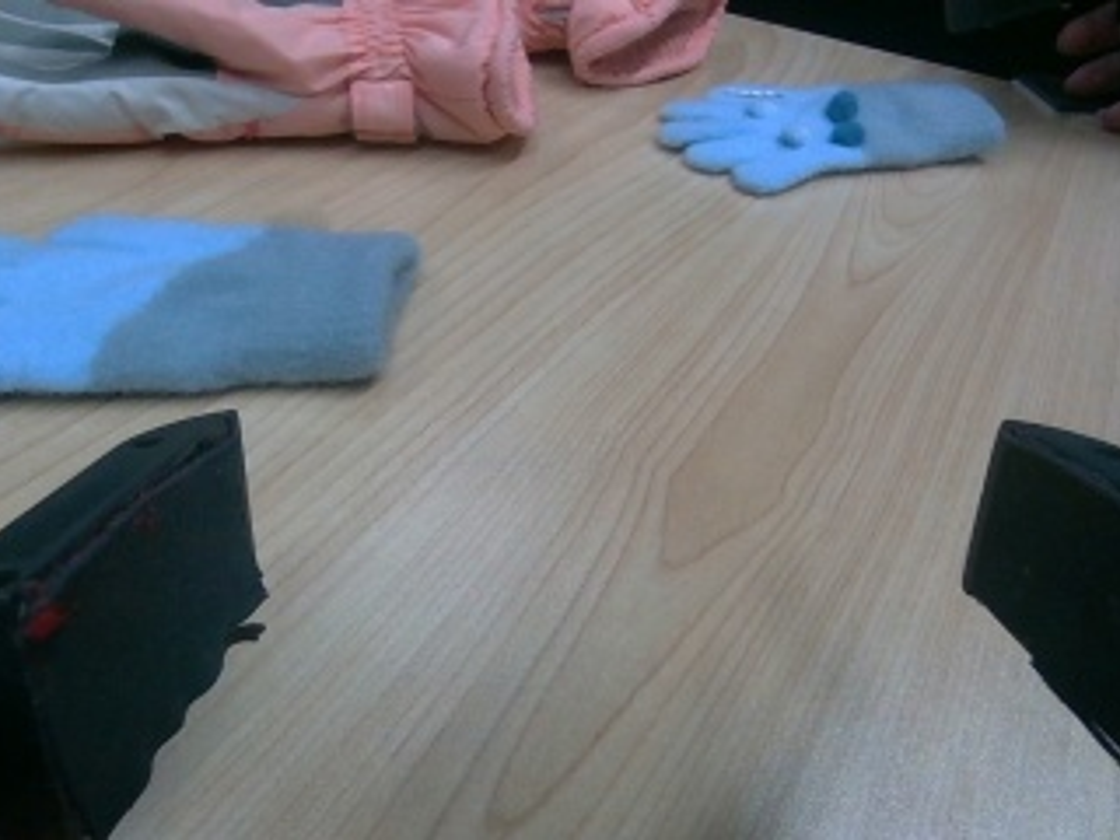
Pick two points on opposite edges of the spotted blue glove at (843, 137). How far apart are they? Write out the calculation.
Real size: about 13.7 cm
Edge pixels: (659, 141), (1002, 134)
Size in the image = sqrt((1002 - 659)^2 + (141 - 134)^2) = 343 px
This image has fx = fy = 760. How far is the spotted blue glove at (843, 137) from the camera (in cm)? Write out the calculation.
Distance from the camera = focal length * real size / size in the image = 760 * 13.7 / 343 = 30.4 cm
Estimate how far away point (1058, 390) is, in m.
0.20
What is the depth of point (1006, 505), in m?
0.09
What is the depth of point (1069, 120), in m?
0.35
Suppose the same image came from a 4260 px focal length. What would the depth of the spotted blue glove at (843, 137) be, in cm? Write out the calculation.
Distance from the camera = focal length * real size / size in the image = 4260 * 13.7 / 343 = 170.2 cm
